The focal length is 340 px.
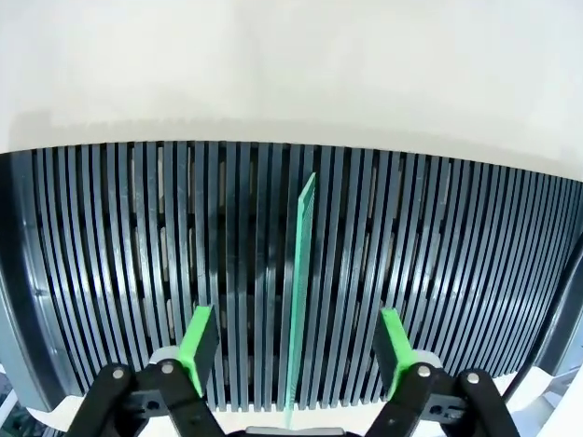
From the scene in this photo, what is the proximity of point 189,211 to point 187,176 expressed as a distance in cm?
1.9

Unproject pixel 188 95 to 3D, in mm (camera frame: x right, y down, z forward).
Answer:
(-57, -69, 171)

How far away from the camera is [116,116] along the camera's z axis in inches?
6.63

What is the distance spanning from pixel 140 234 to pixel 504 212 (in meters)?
0.223

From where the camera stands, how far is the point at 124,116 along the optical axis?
16.9 cm

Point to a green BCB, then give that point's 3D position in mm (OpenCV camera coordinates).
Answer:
(299, 293), at (5, 42, 183)

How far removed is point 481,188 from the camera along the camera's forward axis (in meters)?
0.186

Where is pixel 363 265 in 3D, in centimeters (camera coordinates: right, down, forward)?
(4.2, 2.7, 19.2)

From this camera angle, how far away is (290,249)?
0.180 metres

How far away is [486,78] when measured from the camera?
187 millimetres

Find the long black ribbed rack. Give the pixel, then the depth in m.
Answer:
(132, 246), 0.170 m

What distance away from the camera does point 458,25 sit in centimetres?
17.6

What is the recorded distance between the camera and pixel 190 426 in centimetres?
7.3

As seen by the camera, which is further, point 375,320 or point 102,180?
point 375,320

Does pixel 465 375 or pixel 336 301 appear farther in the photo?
pixel 336 301

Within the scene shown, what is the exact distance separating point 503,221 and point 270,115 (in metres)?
0.164

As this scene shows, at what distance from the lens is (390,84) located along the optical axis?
0.183 meters

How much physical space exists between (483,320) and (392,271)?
0.318ft

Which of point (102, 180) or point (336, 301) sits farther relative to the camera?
point (336, 301)
